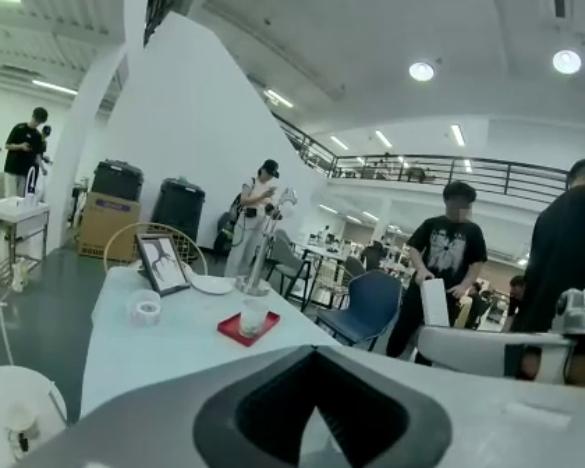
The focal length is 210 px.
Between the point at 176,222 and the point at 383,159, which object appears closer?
the point at 176,222

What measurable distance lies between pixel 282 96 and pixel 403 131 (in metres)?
3.295

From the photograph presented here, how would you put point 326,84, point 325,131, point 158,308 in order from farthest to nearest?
point 325,131 > point 326,84 > point 158,308

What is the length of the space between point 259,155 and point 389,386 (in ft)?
12.700

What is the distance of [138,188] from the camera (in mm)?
2250

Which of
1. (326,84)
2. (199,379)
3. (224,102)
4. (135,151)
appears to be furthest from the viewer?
(326,84)

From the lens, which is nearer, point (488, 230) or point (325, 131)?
point (488, 230)

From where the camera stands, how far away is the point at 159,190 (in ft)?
8.934

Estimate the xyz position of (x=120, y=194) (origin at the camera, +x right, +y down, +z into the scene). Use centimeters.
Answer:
(-198.7, -46.7, 207.7)

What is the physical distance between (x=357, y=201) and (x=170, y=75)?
4713 millimetres

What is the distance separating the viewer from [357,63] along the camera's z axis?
3913 millimetres

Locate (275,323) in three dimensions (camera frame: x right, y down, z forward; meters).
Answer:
(-0.056, 0.277, 0.616)

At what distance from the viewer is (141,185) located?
2.316 meters

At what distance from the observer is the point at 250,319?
48.9cm

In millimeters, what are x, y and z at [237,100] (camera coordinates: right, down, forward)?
(-933, -2193, 3138)

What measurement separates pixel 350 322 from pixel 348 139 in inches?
226.04

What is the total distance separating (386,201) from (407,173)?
89.1cm

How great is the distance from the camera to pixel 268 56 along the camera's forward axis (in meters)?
4.232

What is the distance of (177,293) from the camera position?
0.616 metres

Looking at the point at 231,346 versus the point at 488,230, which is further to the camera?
the point at 488,230

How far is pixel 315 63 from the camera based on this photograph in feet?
14.447

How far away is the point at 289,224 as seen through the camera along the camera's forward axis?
429.4 centimetres

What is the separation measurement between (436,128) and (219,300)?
18.157 feet
